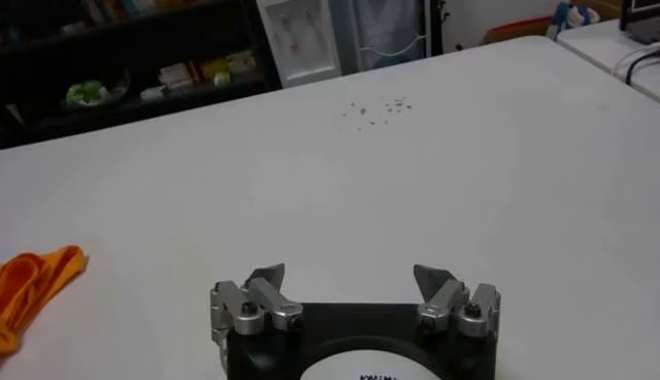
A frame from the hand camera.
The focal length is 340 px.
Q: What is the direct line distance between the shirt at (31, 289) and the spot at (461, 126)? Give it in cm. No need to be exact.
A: Roughly 52 cm
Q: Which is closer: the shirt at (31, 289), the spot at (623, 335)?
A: The spot at (623, 335)
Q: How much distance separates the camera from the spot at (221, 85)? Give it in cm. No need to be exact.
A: Roughly 173 cm
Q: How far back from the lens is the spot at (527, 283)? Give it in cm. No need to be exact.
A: Roughly 26 cm
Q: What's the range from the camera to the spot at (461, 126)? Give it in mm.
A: Roughly 444 mm
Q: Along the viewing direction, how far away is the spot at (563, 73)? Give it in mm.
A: Roughly 488 mm
